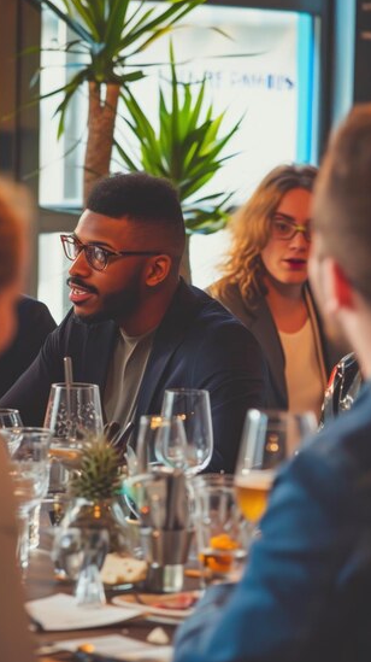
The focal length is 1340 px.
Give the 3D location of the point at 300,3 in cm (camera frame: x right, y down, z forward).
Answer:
(52, -149, 609)

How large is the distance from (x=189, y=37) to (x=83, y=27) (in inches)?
24.7

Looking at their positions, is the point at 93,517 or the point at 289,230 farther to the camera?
the point at 289,230

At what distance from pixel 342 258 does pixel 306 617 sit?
16.4 inches

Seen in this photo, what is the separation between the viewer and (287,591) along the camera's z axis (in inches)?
55.3

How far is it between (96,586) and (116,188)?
1626 mm

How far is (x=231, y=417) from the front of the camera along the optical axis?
3.18 metres

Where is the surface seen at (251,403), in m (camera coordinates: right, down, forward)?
(0.16, 0.17, 3.23)

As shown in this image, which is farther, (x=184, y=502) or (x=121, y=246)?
(x=121, y=246)

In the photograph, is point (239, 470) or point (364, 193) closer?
point (364, 193)

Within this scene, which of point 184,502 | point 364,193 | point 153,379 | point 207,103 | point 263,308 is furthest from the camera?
point 207,103

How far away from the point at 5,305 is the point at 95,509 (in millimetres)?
716

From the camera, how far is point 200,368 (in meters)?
3.29

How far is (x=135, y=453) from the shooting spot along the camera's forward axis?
2.45 metres

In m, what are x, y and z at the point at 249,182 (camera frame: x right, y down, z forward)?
(0.29, -0.68, 6.12)

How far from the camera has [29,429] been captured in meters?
2.52

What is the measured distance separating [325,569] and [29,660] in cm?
42

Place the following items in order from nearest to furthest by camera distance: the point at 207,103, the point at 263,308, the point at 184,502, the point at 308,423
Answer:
the point at 308,423, the point at 184,502, the point at 263,308, the point at 207,103

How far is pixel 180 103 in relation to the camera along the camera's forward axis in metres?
5.75

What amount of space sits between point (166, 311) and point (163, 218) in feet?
0.83

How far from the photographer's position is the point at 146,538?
86.3 inches

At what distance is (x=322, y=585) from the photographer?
1.40 m

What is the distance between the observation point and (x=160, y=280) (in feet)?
11.5
